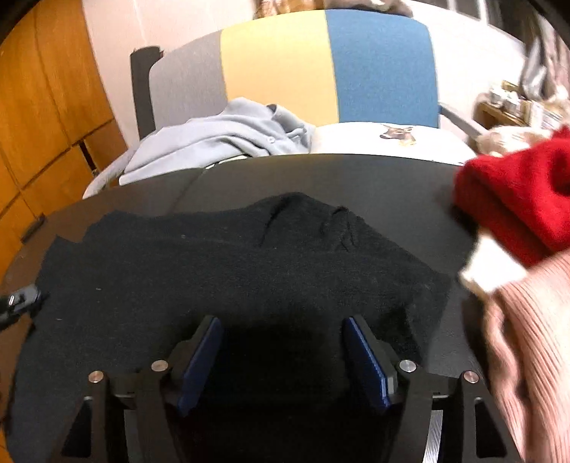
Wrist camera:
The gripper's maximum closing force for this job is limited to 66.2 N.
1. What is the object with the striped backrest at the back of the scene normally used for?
Sitting on
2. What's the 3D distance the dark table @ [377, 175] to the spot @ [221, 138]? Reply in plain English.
It comes to 479mm.
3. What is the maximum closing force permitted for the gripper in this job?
66.2 N
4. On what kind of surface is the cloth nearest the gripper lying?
It is lying on a dark, flat tabletop.
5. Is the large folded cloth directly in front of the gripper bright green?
No, the large cloth in front of the gripper is black or very dark in colour.
